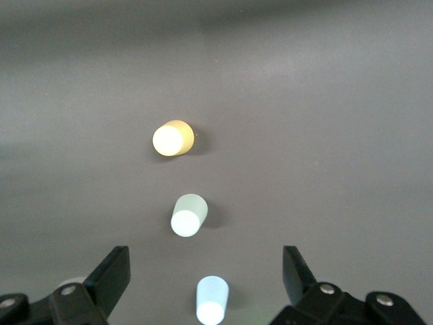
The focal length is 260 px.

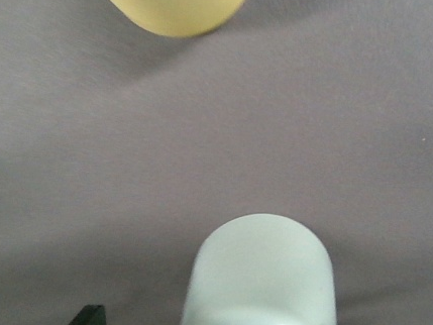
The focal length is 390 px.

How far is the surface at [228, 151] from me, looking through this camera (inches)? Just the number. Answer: 7.9
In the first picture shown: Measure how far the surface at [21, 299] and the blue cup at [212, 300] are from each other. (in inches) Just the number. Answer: 20.6
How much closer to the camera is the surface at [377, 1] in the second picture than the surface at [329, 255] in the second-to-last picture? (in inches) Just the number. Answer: 17.0
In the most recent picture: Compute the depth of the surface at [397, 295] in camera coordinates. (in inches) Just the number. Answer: 7.9
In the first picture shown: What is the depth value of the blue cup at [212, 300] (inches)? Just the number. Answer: 22.0
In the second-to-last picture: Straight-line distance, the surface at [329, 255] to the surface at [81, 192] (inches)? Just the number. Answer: 23.5
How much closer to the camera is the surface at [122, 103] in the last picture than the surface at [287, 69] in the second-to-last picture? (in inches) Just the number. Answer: 13.4
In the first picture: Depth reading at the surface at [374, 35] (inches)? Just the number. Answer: 20.8
